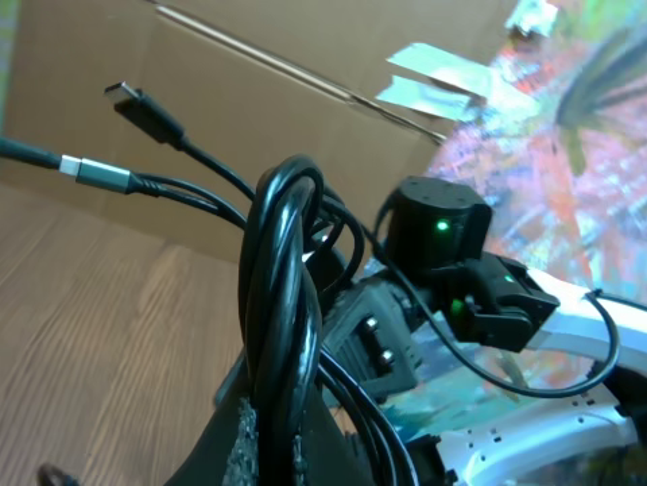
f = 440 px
Measured point to point, the surface at <18, 288> and the surface at <117, 213> are 293 millimetres apart.
In this image, the depth of the surface at <47, 436> is roughly 482 millimetres.
Of the pair the surface at <495, 165> and the surface at <18, 288>, the one farther out is the surface at <495, 165>.
The z-distance from the camera to the surface at <561, 258> is 1165 millimetres.
Weighing the surface at <286, 434> against the surface at <117, 213> for camera distance, the nearer is the surface at <286, 434>.
The straight-line distance between the surface at <47, 436> and the surface at <561, 258> is 1164 millimetres.
The distance separating the surface at <495, 165> and the surface at <201, 382> is roughly 766 millimetres.
The range from the camera to the surface at <201, 382> is 665 millimetres.
